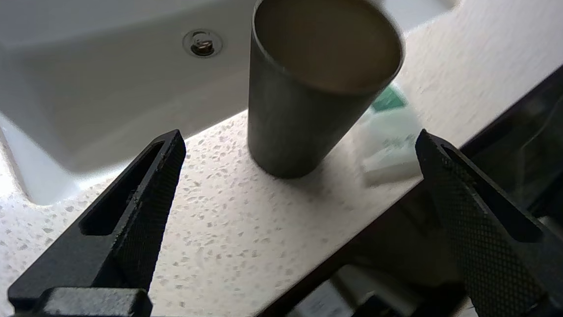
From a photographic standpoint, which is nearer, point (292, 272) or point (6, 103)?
point (292, 272)

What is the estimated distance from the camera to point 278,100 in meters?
0.16

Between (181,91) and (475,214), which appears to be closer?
(475,214)

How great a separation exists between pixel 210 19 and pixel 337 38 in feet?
1.17

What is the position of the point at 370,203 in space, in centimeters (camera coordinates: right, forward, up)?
(6.6, 24.1, -3.4)

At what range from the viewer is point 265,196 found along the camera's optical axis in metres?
0.23

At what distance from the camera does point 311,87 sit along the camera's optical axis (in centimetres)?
13.8

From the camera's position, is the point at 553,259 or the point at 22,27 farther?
the point at 22,27

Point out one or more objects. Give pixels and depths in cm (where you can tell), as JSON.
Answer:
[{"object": "cup", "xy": [314, 75]}, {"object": "pouch", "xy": [393, 138], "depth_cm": 25.0}]

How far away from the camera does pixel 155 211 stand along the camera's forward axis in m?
0.09

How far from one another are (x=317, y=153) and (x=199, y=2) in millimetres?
395

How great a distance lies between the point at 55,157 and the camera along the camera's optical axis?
31.6cm

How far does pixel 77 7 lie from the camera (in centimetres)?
39.7

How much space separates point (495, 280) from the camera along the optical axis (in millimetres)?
79

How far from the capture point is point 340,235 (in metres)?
0.23

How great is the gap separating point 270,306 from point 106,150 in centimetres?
26.9

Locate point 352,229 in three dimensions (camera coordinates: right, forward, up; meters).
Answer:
(0.050, 0.229, -0.051)

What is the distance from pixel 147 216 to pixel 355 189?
0.18 meters
